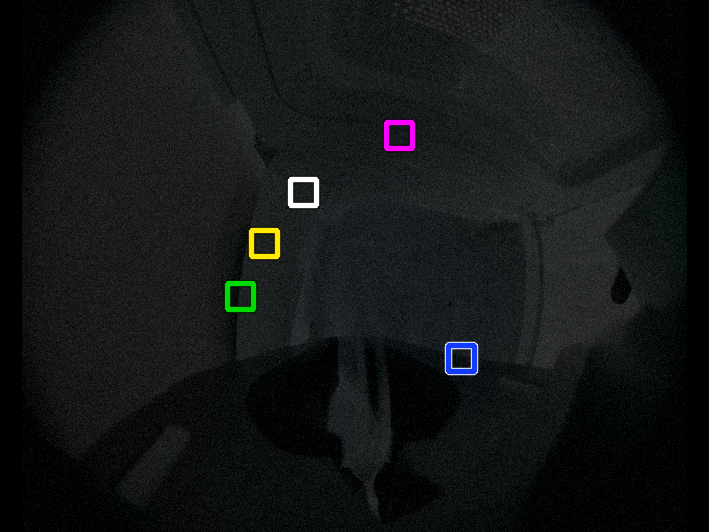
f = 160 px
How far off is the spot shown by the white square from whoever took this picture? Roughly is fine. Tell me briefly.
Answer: Its depth is about 78 millimeters.
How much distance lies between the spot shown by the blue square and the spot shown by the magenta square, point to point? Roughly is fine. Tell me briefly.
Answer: They're about 108 millimeters apart.
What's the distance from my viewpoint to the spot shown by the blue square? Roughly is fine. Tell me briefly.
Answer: Roughly 58 millimeters from the viewpoint.
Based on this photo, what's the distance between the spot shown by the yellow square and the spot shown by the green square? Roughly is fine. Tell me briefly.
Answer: ~30 millimeters
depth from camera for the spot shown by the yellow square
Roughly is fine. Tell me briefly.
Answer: Close to 74 millimeters.
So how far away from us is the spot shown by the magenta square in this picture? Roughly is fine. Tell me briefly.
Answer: It's roughly 60 millimeters from the lens.
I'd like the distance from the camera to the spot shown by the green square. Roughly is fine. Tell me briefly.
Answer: It's roughly 70 millimeters from the lens.
